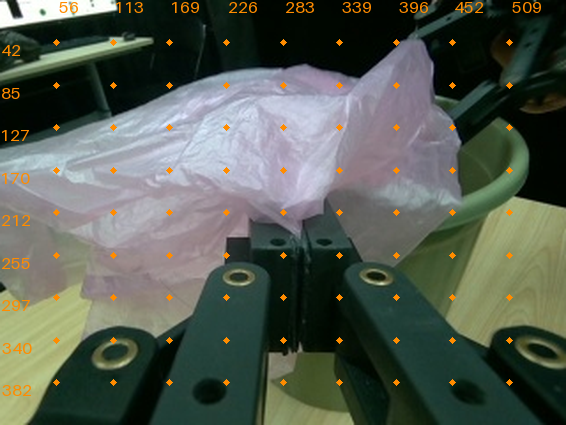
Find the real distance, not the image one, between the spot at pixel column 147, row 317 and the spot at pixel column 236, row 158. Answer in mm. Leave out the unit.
71
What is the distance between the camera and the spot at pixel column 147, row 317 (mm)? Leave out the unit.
141
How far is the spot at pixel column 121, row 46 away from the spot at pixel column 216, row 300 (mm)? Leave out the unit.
1824
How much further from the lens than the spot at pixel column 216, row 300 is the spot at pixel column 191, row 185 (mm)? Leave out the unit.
49
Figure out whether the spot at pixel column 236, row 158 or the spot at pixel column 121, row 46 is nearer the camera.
spot at pixel column 236, row 158
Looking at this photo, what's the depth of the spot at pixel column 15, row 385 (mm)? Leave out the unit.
330
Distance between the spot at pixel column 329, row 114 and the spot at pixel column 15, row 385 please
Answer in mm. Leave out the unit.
380
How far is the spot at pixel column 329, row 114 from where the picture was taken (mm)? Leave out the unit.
129
